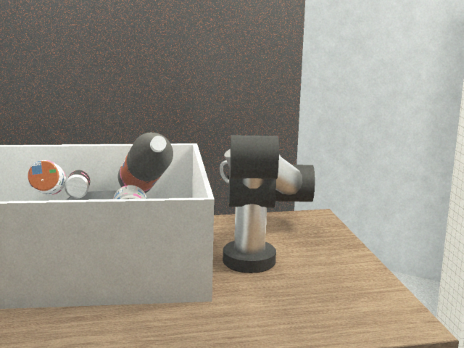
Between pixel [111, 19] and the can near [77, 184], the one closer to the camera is the can near [77, 184].
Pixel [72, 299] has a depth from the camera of 1.59 m.
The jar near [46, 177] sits 1.72 m from the camera.
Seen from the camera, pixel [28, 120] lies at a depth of 2.25 m.
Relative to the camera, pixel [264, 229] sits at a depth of 1.78 m.
